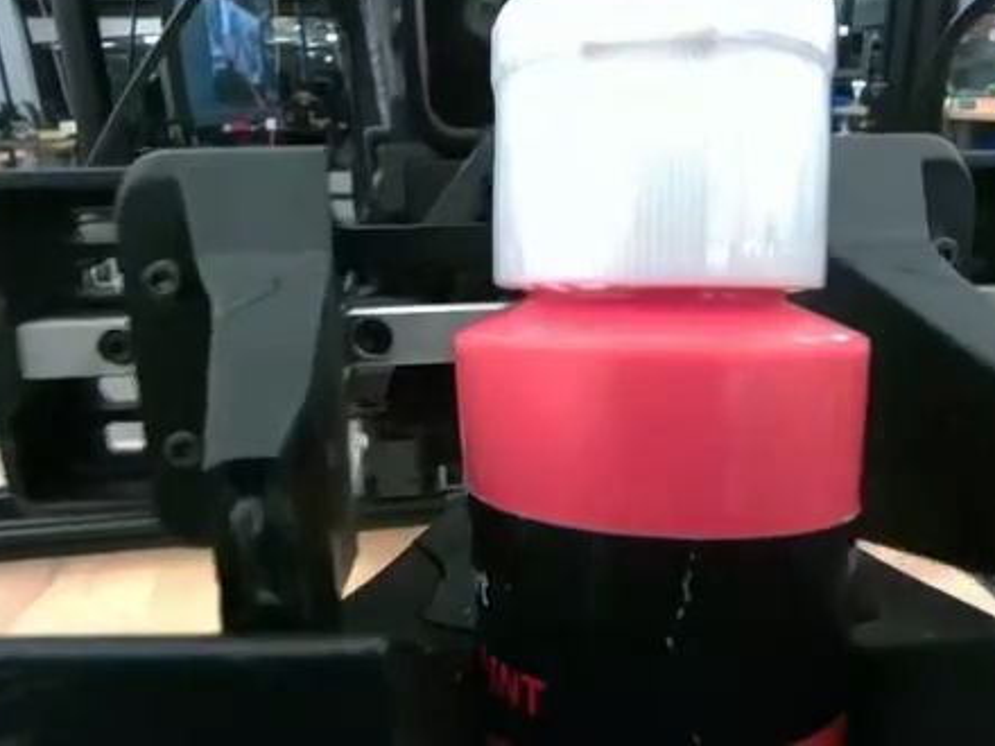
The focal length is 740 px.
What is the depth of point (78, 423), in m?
0.136
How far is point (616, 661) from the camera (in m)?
0.062
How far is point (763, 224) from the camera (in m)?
0.065
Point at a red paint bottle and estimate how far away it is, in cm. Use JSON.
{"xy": [661, 387], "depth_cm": 5.9}
